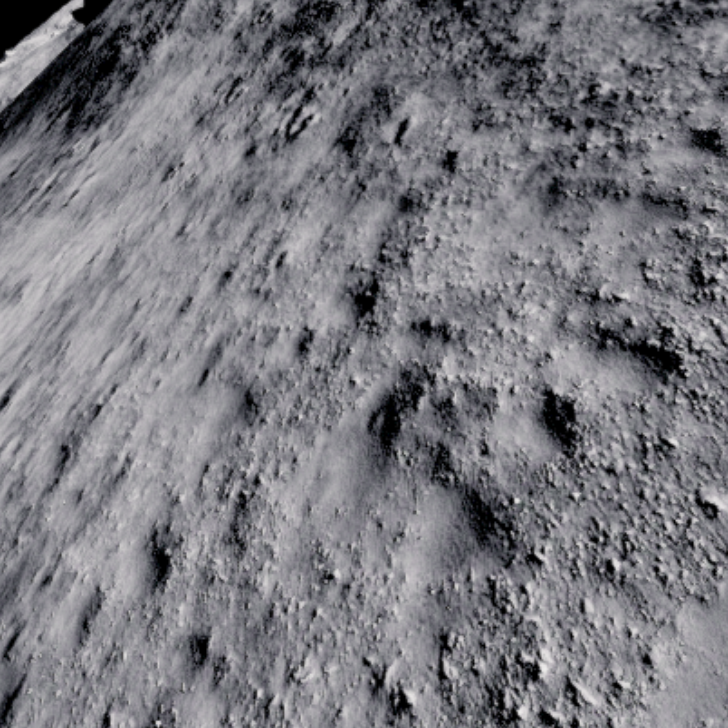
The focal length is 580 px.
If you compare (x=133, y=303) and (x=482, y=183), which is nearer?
(x=482, y=183)

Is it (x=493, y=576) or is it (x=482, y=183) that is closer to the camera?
(x=493, y=576)

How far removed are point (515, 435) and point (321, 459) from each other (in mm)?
2302

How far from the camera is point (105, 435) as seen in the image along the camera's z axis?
9.81 m

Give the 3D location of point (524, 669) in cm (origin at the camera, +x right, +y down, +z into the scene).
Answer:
(115, 214, 434)

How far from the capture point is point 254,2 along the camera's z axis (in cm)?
2980

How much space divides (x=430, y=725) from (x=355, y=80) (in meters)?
14.8

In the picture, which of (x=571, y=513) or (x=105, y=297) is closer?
(x=571, y=513)

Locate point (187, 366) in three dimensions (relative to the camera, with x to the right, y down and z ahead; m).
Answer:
(-2.91, -0.01, 9.84)

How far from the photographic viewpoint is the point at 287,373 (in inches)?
322

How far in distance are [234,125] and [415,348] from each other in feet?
47.6

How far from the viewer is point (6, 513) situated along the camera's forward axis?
9.92 m

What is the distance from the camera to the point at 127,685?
6.29 metres

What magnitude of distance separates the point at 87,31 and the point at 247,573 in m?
70.4

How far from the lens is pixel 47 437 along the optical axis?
1092 cm

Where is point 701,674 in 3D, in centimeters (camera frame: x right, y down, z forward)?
(211, 191, 375)

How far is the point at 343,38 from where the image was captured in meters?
18.3

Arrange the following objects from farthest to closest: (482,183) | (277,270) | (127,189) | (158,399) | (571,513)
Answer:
(127,189), (277,270), (158,399), (482,183), (571,513)

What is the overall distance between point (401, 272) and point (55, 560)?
6.10 m

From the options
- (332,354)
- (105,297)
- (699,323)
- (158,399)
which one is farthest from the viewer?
(105,297)

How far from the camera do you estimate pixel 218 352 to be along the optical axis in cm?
960

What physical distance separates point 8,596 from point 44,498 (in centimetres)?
156

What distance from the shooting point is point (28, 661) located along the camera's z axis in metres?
7.34
